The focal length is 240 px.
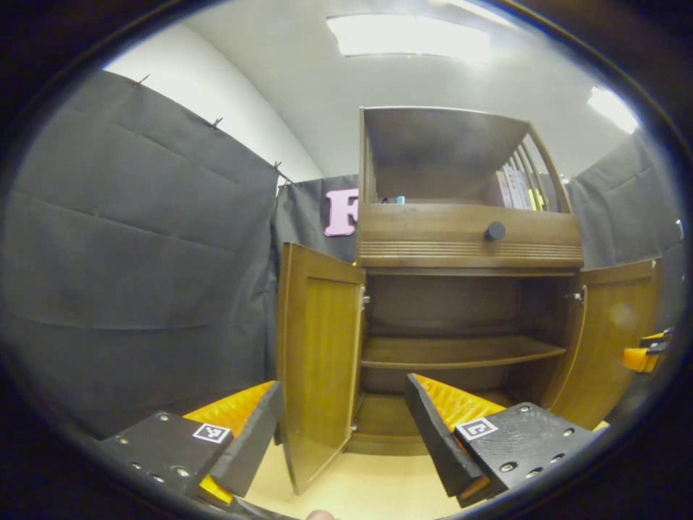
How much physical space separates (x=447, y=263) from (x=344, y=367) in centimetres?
33.7

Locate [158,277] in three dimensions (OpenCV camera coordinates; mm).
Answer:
(-768, 78, 713)

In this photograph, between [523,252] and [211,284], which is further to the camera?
[211,284]

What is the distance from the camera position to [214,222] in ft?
3.39

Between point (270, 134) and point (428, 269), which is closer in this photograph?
point (428, 269)

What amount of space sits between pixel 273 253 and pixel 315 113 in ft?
6.21

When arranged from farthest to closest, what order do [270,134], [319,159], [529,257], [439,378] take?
[319,159] > [270,134] > [439,378] > [529,257]

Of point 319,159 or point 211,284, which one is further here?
point 319,159

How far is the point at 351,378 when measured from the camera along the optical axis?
490 mm

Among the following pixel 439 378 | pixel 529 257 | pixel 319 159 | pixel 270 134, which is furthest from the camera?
pixel 319 159

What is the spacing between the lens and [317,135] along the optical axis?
2405 millimetres

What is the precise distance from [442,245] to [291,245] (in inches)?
14.32

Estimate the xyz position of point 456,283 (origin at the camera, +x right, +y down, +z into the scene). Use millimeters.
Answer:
(443, 105, 848)

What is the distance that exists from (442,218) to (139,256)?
1047 mm

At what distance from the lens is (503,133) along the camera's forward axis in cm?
59.4

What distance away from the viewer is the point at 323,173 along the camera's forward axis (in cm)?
308.0

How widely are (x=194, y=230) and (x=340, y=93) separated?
2.05 meters

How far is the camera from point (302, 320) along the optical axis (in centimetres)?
26.9

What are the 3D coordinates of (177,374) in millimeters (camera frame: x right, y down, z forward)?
(-722, 559, 673)

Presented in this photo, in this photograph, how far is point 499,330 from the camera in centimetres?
77.4

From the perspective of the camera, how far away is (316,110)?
6.578ft

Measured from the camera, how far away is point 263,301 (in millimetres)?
1303

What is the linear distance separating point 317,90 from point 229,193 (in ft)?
5.39
